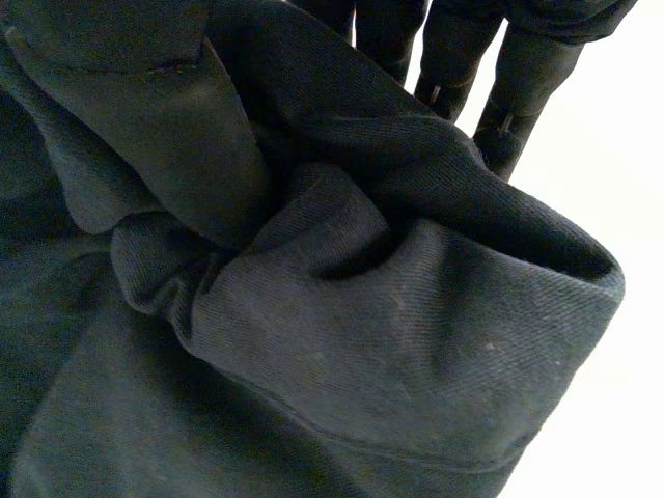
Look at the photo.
Looking through the camera, the spot at column 597, row 359 is about nineteen inches away.
